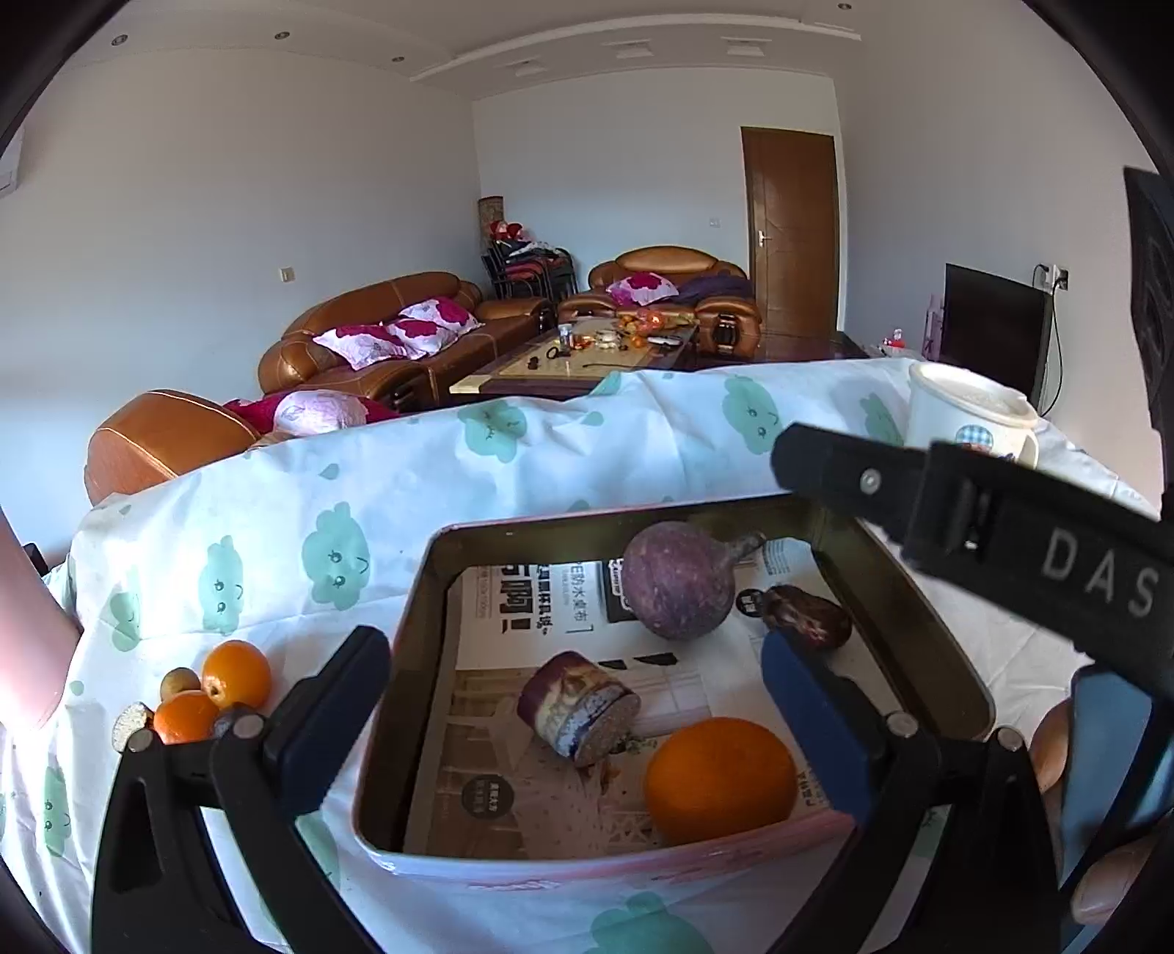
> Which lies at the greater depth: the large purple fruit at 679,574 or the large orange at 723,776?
the large purple fruit
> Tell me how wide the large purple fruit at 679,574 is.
4.7 centimetres
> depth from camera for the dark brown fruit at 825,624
16.1 centimetres
